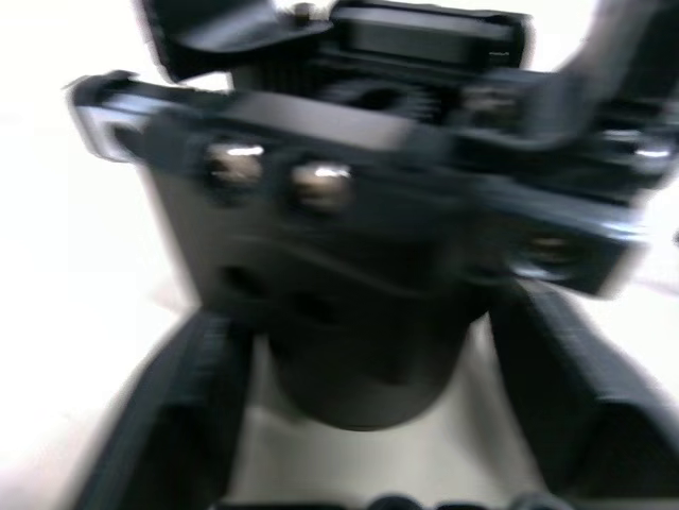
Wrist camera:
farthest of the point at <284, 442> and the point at <73, 105> = the point at <284, 442>
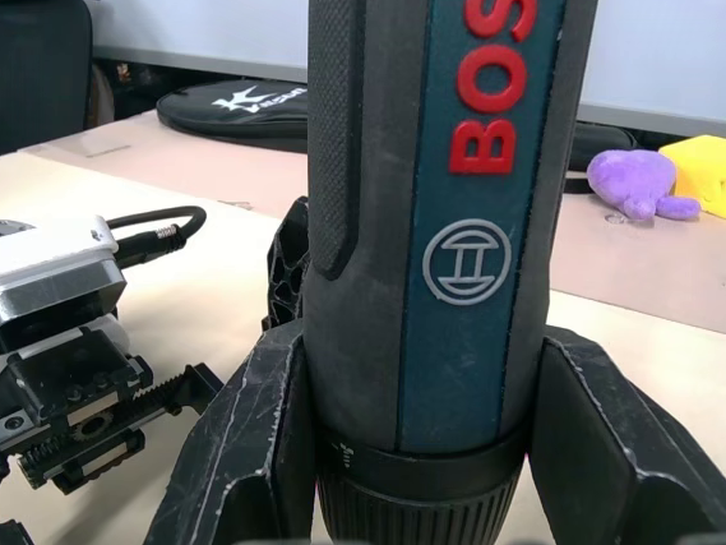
farthest of the point at <237, 337> and the point at <528, 389> = the point at <237, 337>
